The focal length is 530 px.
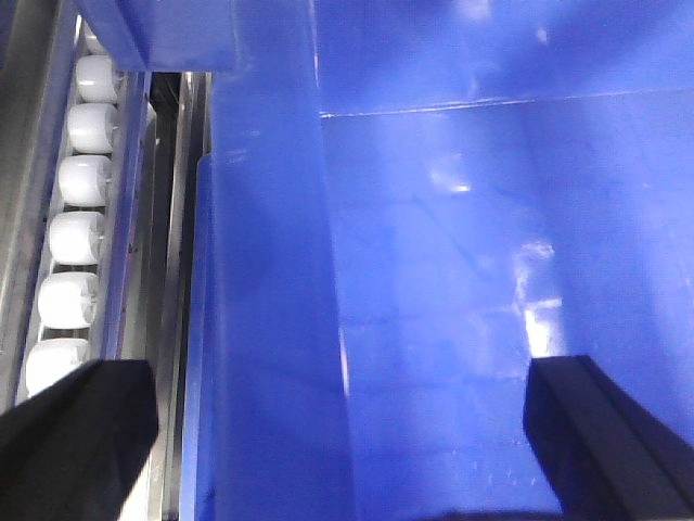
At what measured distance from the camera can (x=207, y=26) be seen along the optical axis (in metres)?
0.141

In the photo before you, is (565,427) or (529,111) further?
(529,111)

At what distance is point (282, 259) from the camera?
4.97 inches

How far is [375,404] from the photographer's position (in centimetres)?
25.4

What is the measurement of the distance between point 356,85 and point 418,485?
196 millimetres

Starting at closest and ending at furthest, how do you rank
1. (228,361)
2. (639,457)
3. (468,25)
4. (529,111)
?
1. (639,457)
2. (228,361)
3. (468,25)
4. (529,111)

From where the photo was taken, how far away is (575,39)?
26.3cm

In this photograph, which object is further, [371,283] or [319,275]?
[371,283]

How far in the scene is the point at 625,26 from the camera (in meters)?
0.253

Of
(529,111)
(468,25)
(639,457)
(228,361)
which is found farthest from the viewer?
(529,111)

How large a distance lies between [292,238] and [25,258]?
25.3 cm

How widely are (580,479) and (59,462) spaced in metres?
0.080

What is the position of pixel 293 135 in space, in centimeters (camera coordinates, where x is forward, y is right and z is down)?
(13.8, -1.0, -2.6)

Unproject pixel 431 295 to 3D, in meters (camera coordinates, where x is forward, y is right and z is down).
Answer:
(0.269, 0.049, 0.030)

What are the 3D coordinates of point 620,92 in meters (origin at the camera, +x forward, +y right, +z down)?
(0.305, 0.162, -0.081)

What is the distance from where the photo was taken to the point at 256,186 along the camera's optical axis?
0.435ft

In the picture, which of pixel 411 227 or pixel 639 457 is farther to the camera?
pixel 411 227

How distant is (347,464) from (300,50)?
10.4 cm

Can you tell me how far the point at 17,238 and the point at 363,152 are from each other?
8.15 inches

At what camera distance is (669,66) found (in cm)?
28.5

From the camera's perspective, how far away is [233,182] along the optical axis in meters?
0.132

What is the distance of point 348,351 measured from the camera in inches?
10.21
